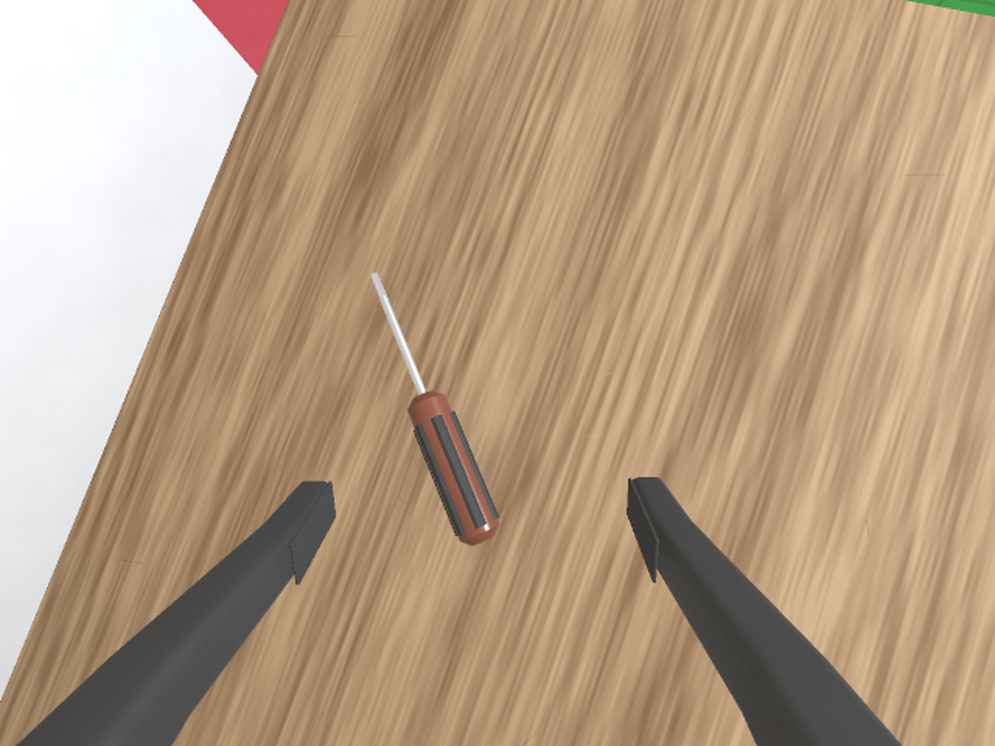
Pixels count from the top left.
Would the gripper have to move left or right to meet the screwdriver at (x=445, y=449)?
left
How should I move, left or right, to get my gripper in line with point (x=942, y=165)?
right
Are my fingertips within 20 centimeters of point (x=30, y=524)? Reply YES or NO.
NO
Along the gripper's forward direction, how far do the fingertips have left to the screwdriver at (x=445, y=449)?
2.9 centimeters
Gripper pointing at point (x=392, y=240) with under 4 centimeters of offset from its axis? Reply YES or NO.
NO
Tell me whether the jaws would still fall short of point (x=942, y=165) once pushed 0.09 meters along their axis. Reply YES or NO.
NO
